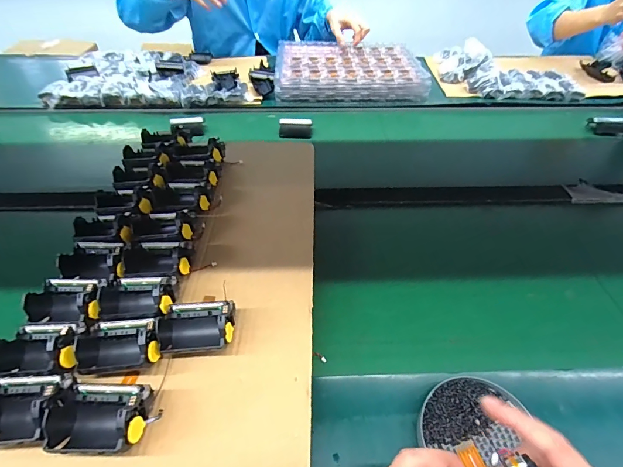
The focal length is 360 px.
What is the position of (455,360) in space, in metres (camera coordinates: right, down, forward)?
(0.182, 0.160, 0.456)

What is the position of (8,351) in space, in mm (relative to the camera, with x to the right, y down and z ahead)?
(-293, 114, 349)

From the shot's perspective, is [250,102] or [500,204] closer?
[500,204]

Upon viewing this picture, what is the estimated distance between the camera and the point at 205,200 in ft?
1.656

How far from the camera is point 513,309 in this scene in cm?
48.3

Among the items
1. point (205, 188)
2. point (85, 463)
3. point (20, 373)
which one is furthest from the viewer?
point (205, 188)

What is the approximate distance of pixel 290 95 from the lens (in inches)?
33.44

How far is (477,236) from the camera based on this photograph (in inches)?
24.64

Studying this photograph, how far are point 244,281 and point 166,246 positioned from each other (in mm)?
107

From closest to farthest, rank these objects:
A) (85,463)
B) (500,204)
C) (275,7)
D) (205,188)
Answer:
(85,463), (205,188), (500,204), (275,7)

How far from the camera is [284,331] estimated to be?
389 millimetres

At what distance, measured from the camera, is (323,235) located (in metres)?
0.615

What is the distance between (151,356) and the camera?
0.345 meters

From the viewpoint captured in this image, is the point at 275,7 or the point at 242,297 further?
the point at 275,7

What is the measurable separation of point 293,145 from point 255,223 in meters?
0.191

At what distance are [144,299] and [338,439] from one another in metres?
0.257

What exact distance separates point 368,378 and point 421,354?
97 millimetres

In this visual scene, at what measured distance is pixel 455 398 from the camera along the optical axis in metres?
0.374

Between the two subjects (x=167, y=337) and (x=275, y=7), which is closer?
(x=167, y=337)

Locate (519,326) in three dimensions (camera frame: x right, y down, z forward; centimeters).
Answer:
(27.1, 12.1, 47.1)

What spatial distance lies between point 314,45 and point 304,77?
239 mm

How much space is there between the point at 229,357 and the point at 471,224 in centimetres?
46.7

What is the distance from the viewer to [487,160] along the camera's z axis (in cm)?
82.9
